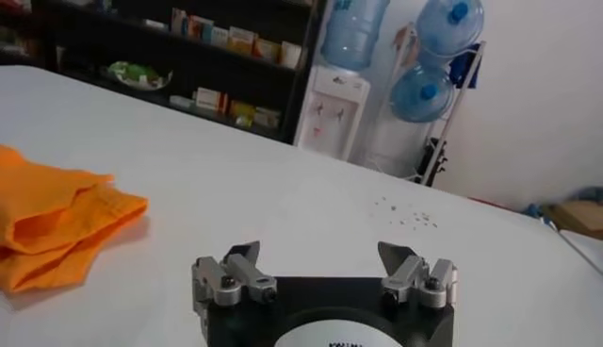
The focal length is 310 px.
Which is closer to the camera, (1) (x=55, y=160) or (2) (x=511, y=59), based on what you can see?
(1) (x=55, y=160)

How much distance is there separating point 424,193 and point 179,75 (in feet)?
5.89

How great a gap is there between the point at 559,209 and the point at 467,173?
518 mm

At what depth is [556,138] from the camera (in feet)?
5.72

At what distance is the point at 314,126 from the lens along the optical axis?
1.59m

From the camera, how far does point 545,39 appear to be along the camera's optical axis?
156.9cm

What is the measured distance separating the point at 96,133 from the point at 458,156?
186.2 cm

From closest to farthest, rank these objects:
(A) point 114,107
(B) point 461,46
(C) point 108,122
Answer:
(C) point 108,122, (A) point 114,107, (B) point 461,46

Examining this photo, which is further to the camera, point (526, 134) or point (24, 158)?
point (526, 134)

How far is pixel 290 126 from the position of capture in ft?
6.18

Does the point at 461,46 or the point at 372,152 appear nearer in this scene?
the point at 461,46

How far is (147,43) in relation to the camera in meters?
1.89

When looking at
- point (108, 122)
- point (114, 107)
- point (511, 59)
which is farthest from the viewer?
point (511, 59)

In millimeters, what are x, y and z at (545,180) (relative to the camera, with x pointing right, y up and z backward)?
(1430, -21, -1842)

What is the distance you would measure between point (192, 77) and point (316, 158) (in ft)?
5.21

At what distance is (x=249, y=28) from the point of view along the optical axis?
178.1 centimetres

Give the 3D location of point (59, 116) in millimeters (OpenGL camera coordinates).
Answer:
(-410, 101, -517)

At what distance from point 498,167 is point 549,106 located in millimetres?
409

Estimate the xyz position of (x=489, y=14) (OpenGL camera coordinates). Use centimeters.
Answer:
(93.0, 81.7, -155.9)

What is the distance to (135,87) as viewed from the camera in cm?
178.1

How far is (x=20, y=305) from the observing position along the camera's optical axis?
0.23 m

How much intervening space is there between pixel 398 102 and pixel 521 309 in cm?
124.1

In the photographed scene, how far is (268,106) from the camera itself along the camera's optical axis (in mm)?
1905
